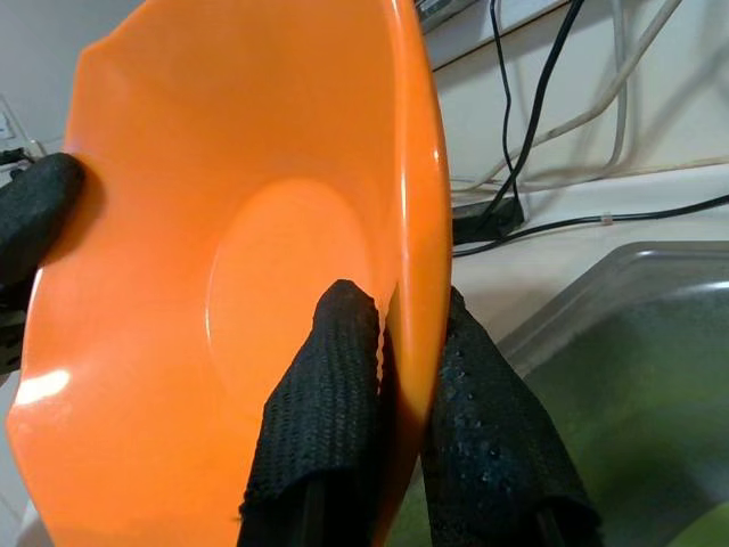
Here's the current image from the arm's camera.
How much larger is the depth of the surface at (x=645, y=251) than that of the plate seen at (x=228, y=251)? Answer in a sentence.
How much farther the surface at (x=645, y=251) is than the plate seen at (x=228, y=251) from the camera: 0.151 meters.

Estimate the camera's range to the surface at (x=301, y=496). Answer in a sentence.
The estimated depth of the surface at (x=301, y=496) from the camera is 0.055 meters.

Which is closest to the camera between the surface at (x=624, y=442) and the surface at (x=326, y=342)? Answer in a sentence.
Comparing how far the surface at (x=624, y=442) and the surface at (x=326, y=342) are from the camera, the nearer is the surface at (x=326, y=342).

